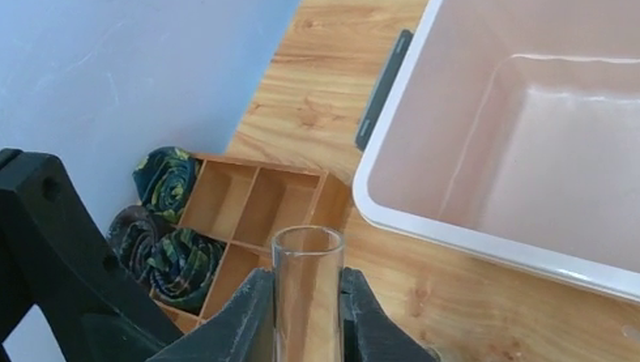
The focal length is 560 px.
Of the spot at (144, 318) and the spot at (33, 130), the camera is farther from the spot at (33, 130).
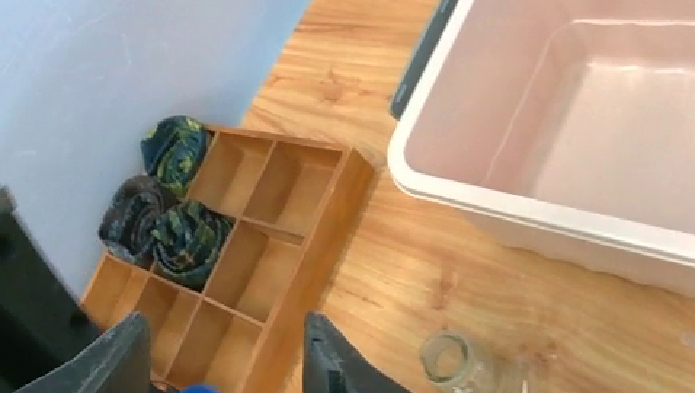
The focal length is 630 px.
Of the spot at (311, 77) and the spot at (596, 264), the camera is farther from the spot at (311, 77).
